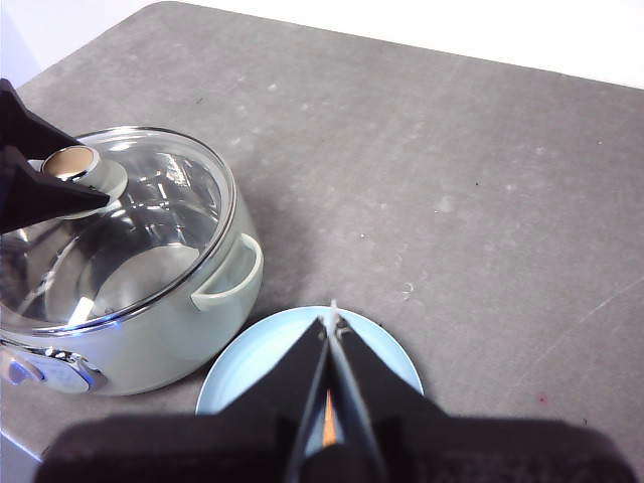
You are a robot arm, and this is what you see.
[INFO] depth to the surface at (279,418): 6.2 cm.
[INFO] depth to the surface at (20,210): 32.3 cm.
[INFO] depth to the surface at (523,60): 72.5 cm.
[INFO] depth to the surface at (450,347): 44.1 cm.
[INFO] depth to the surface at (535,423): 5.8 cm.
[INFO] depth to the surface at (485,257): 50.2 cm.
